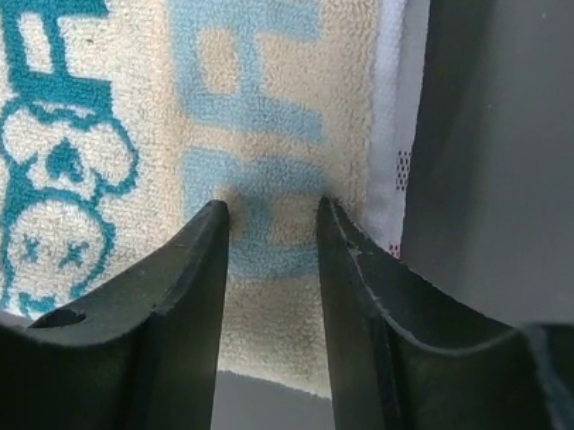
Can you see if the towel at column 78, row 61 is left of the fingertips?
A. Yes B. No
-> A
Determine the axial distance between the fingertips and the towel.
A. 3.6 cm B. 1.8 cm
-> A
